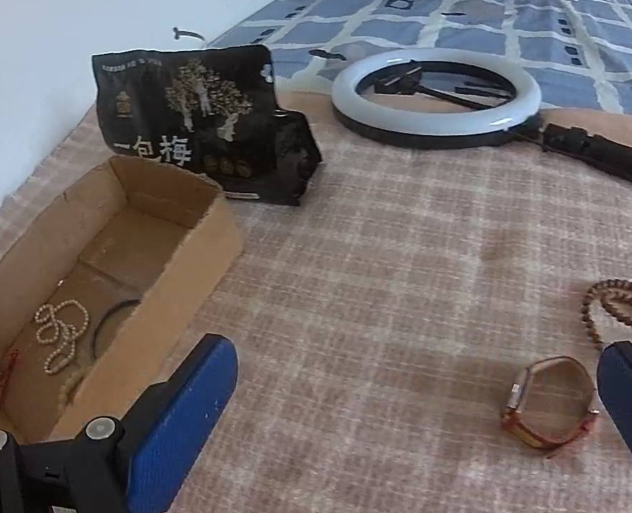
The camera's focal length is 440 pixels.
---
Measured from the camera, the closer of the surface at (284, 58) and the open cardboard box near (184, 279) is the open cardboard box near (184, 279).
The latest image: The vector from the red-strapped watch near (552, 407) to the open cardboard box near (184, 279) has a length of 0.252 m.
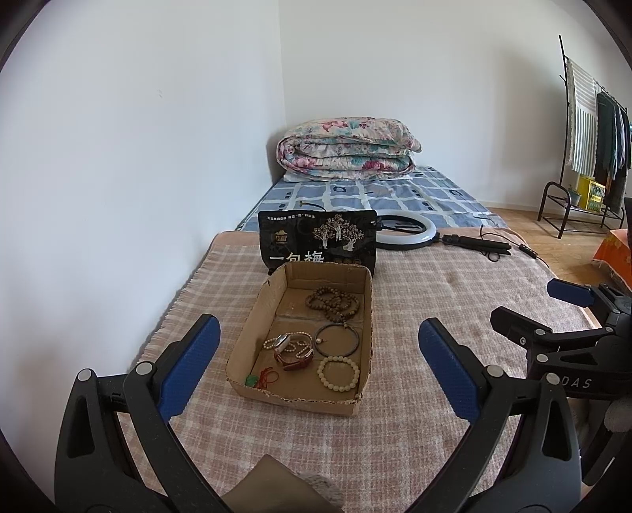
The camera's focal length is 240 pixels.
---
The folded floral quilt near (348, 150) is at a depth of 1.150 m.
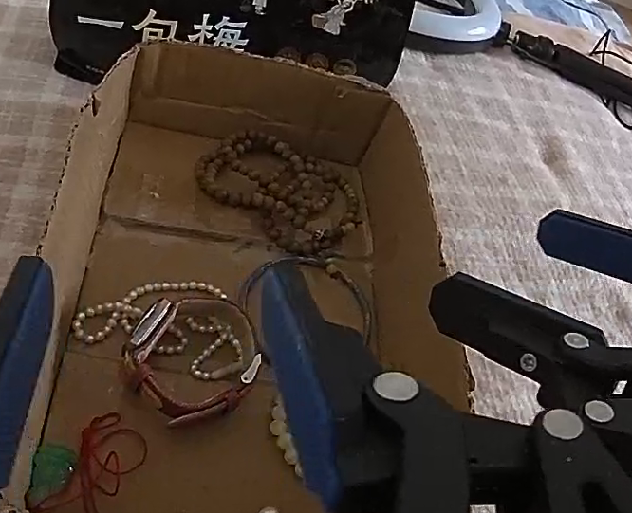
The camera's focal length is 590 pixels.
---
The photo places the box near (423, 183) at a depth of 0.301 m.
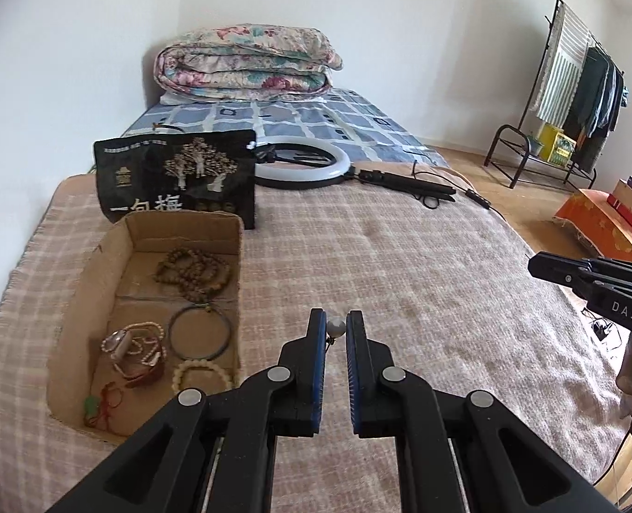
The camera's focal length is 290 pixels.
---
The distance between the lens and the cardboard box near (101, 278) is 0.255 m.
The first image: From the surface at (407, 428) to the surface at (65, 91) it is 0.633 m.
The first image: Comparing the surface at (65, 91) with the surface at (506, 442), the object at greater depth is the surface at (65, 91).
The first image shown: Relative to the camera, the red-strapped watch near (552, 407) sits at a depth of 0.224 m.
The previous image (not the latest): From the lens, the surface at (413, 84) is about 0.470 m away.
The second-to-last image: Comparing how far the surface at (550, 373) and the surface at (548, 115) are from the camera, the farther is the surface at (548, 115).
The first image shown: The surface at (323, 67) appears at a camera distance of 0.595 m.
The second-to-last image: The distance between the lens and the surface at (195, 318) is 0.279 m.
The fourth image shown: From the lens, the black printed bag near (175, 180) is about 0.338 m away.
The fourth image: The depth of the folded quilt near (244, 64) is 0.885 m.
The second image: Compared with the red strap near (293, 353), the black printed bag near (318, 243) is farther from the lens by 0.139 m.
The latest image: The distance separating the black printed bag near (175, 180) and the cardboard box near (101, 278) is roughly 0.159 m.
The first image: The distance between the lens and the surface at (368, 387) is 0.262 m.
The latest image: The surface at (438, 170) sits 0.685 m from the camera.
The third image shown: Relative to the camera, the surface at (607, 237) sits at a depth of 0.206 m.
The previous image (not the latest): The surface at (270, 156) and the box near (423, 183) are 0.098 m apart.
